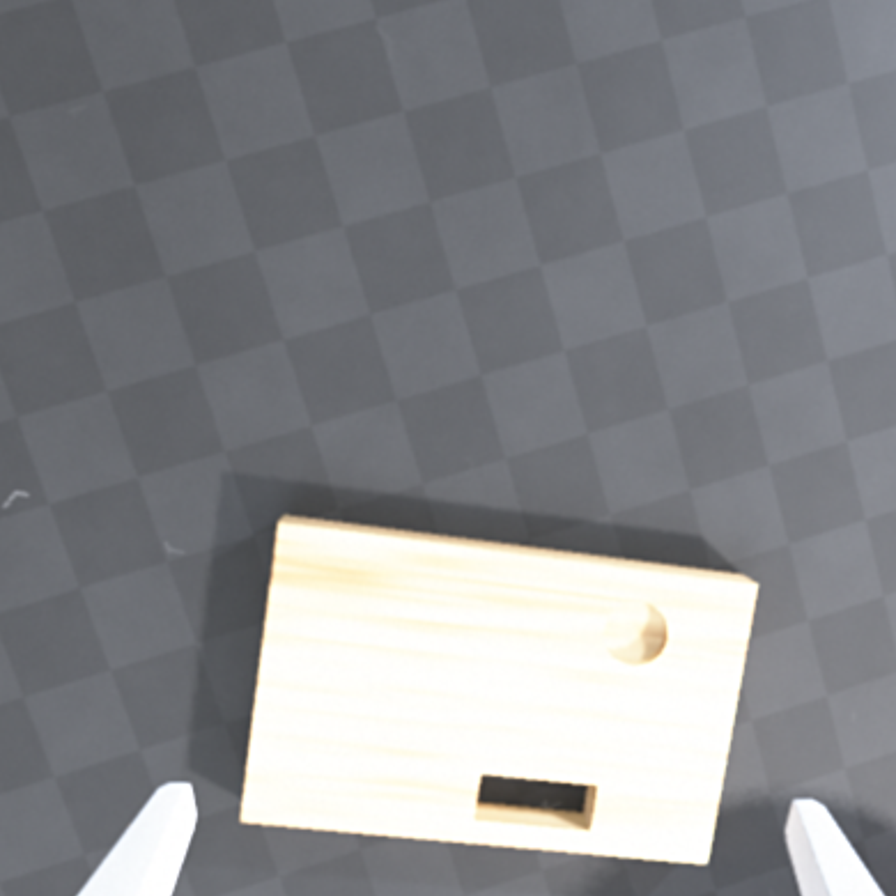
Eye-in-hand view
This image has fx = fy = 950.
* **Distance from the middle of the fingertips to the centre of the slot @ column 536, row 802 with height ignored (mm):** 81 mm
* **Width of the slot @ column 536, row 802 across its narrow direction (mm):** 16 mm
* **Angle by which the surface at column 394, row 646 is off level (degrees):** 0 deg
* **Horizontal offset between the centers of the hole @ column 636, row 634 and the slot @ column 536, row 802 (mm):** 61 mm
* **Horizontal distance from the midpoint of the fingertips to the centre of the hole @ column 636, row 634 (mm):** 63 mm
